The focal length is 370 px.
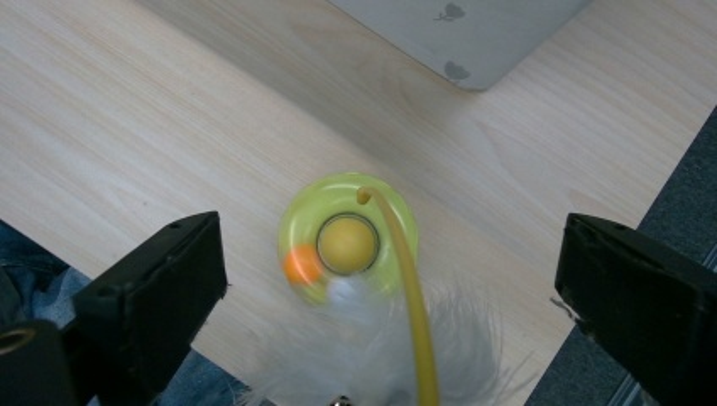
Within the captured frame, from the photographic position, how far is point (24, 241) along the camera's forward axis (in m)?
0.337

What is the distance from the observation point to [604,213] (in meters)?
0.274

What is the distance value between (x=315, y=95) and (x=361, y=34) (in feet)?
0.189

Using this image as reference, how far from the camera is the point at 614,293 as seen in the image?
2.93 inches

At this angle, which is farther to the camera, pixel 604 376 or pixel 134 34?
pixel 604 376

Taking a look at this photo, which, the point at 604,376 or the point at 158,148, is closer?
the point at 158,148

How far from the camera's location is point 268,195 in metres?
0.271

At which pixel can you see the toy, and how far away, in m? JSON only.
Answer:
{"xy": [349, 246], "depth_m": 0.211}

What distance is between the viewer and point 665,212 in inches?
35.25

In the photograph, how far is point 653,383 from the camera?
6.7cm

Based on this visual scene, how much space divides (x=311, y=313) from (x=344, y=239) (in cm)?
8.7

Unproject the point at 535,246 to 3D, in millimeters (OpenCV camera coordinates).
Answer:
(133, 31, 273)

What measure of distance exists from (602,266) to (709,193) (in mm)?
1157

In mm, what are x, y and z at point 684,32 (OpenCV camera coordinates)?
(249, -130, 278)

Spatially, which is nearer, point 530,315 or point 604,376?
point 530,315

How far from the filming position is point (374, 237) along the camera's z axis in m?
0.215

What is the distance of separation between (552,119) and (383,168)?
0.133m

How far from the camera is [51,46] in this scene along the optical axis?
274mm
